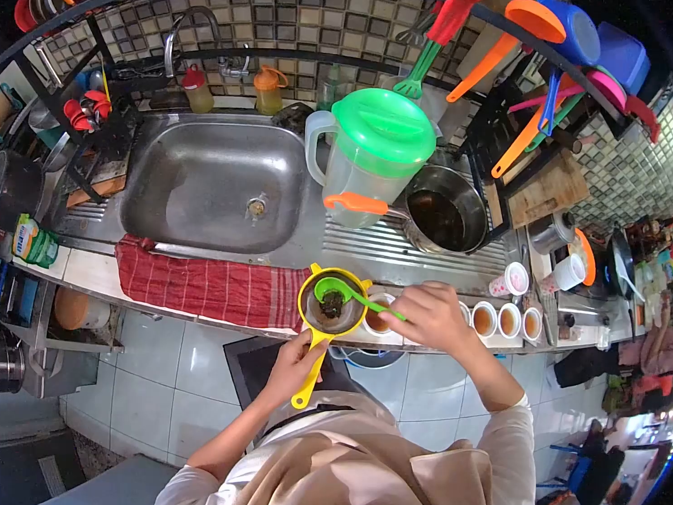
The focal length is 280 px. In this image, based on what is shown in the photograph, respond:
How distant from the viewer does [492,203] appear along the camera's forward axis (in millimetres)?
552

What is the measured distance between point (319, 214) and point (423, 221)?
0.240m

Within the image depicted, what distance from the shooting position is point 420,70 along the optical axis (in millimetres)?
309

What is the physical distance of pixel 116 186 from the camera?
525 mm

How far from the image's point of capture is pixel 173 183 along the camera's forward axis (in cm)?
68.1

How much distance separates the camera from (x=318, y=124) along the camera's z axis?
375 mm

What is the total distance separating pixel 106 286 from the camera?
0.438 metres

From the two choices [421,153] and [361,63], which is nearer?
[421,153]

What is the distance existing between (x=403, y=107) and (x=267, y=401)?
18.20 inches

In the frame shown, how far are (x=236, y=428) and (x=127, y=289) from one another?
36.7cm

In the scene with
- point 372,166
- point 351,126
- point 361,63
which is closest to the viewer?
point 351,126

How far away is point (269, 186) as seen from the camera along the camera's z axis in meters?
0.735

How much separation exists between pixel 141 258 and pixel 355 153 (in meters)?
0.466

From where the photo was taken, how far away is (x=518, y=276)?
21.59 inches

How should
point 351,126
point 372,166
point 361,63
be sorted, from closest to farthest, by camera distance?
point 351,126 → point 372,166 → point 361,63

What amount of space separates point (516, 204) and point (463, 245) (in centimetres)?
16.7

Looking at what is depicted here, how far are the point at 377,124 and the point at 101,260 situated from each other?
0.632 m

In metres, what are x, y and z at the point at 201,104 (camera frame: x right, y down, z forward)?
(-0.359, -0.419, 0.629)

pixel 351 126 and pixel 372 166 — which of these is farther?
pixel 372 166

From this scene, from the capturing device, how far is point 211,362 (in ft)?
4.013

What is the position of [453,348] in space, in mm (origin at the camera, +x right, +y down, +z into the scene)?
(146, 115, 305)

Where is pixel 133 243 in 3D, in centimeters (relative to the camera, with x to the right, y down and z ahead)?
(-43.0, -2.1, 47.9)
